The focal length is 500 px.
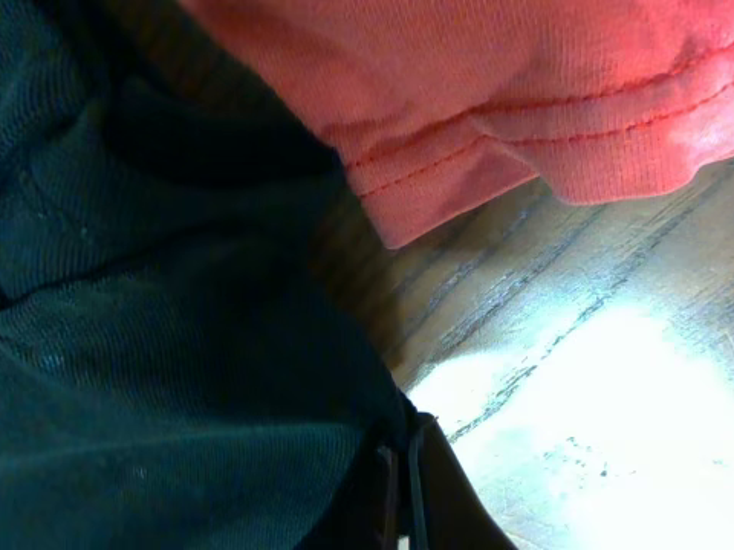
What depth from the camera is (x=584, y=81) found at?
0.07 meters

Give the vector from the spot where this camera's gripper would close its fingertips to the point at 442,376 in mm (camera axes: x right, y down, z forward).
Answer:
(11, -11, 18)

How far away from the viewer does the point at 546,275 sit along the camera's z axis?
0.329 ft

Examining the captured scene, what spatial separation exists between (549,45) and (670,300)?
5.8 centimetres

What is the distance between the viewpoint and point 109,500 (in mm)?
126

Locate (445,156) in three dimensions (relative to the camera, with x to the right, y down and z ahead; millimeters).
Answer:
(15, -22, 91)

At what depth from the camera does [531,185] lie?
95mm

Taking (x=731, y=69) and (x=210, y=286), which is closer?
(x=731, y=69)

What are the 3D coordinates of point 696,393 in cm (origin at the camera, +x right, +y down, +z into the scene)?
(7.2, 2.6, 10.3)

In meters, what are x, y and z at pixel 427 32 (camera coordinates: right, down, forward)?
(0.010, -0.038, 0.077)

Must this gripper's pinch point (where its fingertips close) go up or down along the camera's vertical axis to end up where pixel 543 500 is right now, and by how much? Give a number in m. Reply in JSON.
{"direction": "down", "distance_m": 0.021}

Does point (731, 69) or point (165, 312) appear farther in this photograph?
point (165, 312)

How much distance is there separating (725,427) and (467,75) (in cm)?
9.5

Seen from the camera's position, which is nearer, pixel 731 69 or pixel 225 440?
pixel 731 69

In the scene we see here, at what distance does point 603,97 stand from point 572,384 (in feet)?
0.21

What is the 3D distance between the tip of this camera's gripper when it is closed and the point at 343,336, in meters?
0.03

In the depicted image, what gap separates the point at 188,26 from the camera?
3.69 inches

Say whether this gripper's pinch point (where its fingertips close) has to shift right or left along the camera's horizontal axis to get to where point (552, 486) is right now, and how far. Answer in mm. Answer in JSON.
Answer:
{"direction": "right", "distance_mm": 39}

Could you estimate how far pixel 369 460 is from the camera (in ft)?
0.24

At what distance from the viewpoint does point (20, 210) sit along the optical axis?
0.10 metres

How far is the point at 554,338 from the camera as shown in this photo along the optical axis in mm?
105

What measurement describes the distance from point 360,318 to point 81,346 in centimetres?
5.6

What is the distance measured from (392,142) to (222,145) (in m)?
0.03

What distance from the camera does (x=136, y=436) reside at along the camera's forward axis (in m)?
0.12

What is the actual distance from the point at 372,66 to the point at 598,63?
35mm
